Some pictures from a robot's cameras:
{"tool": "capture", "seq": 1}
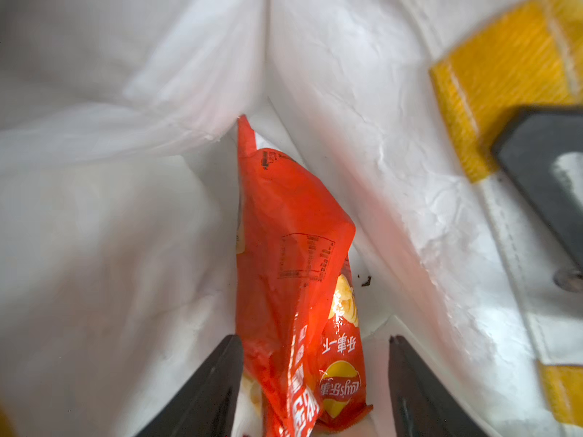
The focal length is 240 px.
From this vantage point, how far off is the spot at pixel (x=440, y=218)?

3.6 inches.

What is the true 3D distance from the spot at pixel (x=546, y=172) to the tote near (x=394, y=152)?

Roughly 1.7 inches.

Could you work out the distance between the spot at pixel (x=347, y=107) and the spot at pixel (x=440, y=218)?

Just about 2.1 inches.

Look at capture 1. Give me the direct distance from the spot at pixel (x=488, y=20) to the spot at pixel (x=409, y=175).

That's roughly 1.8 inches.

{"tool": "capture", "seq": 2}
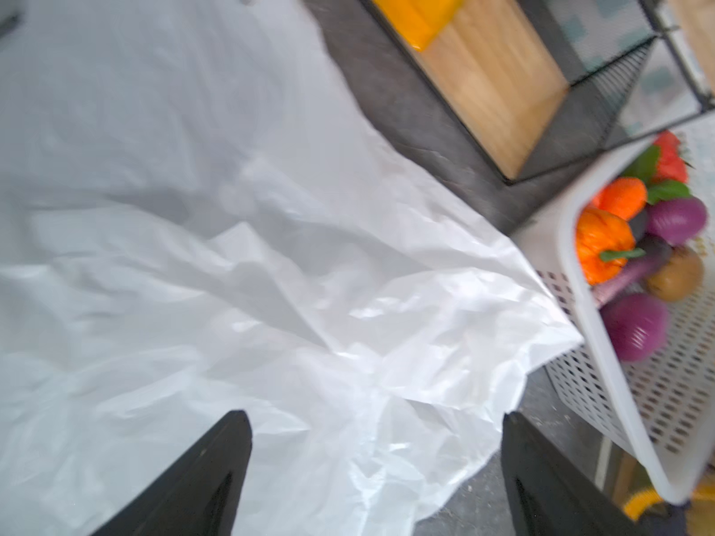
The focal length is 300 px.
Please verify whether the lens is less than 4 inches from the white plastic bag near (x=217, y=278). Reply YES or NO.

NO

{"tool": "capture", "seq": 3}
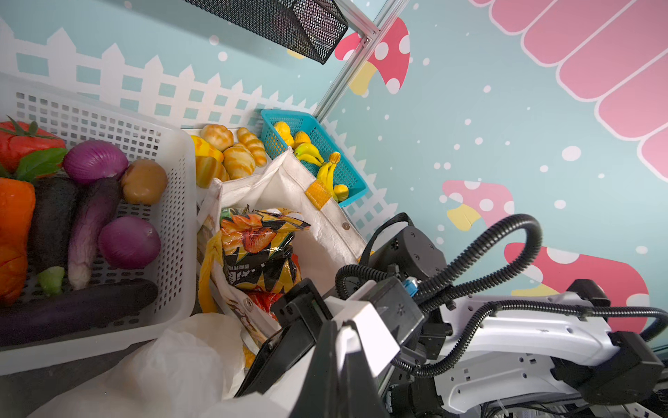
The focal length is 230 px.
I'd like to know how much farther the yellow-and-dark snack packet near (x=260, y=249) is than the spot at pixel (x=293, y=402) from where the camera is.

Roughly 8.1 inches.

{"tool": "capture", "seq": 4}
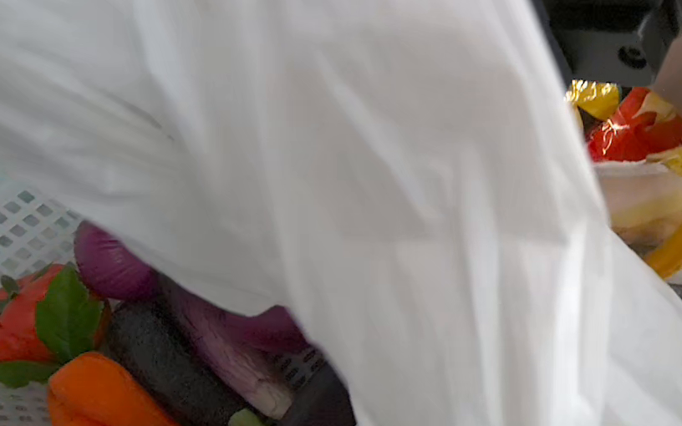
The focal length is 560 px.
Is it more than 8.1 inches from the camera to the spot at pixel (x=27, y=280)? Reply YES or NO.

YES

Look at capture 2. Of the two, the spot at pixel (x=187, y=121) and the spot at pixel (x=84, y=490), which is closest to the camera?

The spot at pixel (x=84, y=490).

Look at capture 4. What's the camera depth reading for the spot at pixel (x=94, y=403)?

I'd say 17.0 inches.

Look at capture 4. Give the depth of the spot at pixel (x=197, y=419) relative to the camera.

16.3 inches or so.

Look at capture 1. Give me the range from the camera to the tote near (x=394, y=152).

3.5 inches.

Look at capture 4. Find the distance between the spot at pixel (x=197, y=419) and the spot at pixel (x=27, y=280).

6.6 inches or so.

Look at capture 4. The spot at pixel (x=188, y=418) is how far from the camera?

It's roughly 16.4 inches from the lens.

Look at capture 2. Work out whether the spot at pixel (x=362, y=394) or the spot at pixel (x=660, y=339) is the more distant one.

The more distant is the spot at pixel (x=660, y=339).

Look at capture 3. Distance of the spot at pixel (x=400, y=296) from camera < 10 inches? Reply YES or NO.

YES

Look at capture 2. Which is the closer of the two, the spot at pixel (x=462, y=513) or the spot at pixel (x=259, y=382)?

Looks like the spot at pixel (x=259, y=382).

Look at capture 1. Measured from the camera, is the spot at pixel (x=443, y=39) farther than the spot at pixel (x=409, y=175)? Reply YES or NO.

NO

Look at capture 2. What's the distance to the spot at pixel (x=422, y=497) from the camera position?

Its depth is about 7.9 inches.

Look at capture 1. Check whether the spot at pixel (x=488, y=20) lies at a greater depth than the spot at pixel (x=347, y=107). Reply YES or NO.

NO

